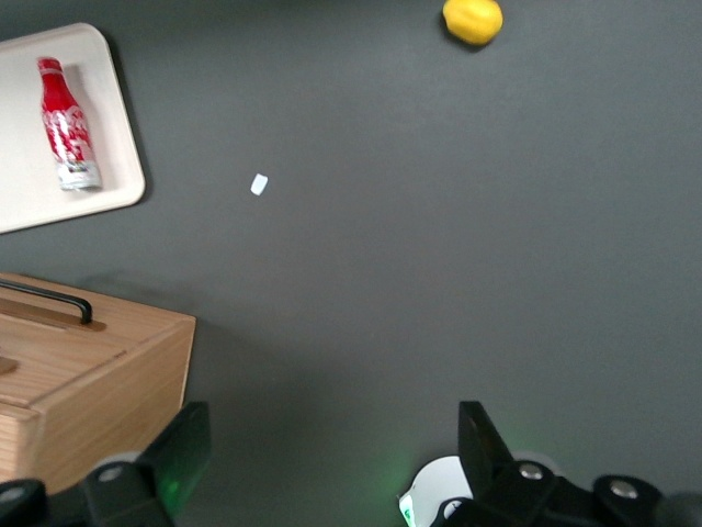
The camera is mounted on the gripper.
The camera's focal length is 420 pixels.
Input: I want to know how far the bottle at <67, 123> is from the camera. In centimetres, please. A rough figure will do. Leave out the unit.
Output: 61
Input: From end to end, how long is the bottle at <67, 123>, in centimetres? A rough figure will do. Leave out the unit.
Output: 19
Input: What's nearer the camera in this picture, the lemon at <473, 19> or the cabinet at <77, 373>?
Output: cabinet
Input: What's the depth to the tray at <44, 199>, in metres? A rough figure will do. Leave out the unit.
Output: 0.67
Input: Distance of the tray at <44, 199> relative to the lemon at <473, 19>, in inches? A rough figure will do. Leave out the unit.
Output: 27
